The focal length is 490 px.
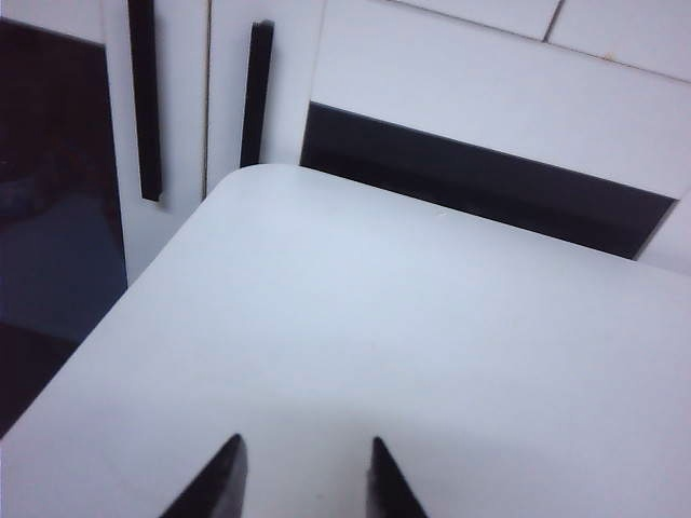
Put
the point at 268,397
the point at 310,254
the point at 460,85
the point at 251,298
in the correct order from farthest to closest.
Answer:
1. the point at 460,85
2. the point at 310,254
3. the point at 251,298
4. the point at 268,397

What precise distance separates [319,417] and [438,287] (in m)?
0.11

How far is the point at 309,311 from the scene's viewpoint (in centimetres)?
23.4

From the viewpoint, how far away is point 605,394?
0.23 metres

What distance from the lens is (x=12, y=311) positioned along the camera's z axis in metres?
0.52

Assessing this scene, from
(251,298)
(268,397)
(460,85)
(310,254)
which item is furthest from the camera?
(460,85)

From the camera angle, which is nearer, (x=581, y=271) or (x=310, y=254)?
(x=310, y=254)

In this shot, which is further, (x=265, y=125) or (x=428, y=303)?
(x=265, y=125)

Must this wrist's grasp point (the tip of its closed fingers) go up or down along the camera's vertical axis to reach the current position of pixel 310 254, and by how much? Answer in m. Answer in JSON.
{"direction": "up", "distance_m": 0.039}

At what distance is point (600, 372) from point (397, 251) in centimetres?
12.2

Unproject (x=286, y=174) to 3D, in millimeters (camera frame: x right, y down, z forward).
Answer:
(-44, -56, 329)

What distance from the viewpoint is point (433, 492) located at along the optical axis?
0.580ft

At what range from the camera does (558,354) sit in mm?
249

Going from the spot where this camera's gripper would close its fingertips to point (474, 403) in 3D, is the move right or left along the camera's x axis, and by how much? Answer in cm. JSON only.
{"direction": "right", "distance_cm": 6.2}

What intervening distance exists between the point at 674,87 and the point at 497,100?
0.338 feet

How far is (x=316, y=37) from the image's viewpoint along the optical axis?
30.9 centimetres

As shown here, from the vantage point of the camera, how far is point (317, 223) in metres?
0.29

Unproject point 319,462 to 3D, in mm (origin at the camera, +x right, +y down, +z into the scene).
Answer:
(-12, 73, 176)

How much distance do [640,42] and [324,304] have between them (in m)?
0.24

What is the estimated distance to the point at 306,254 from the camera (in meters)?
0.27

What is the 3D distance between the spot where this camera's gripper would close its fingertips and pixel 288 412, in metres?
0.10

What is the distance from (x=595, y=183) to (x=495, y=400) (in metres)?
0.20

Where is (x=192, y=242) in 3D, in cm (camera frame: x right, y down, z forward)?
(-8.3, -0.8, 25.5)

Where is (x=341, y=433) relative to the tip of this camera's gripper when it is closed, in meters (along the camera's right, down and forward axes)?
(0.005, 0.030, 0.091)

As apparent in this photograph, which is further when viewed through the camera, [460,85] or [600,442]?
[460,85]

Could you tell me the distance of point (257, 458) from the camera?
0.17 m

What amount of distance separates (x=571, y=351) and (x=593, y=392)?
2.5cm
